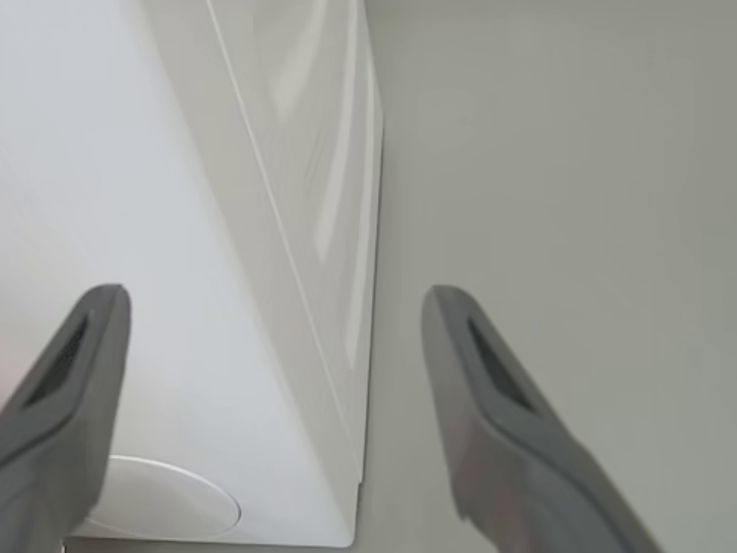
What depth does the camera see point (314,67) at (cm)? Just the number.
39.7
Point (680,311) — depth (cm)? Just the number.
53.1
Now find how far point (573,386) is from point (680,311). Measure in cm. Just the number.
9.4
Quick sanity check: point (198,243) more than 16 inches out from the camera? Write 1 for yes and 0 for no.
0
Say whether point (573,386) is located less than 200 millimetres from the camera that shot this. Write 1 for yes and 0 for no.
0
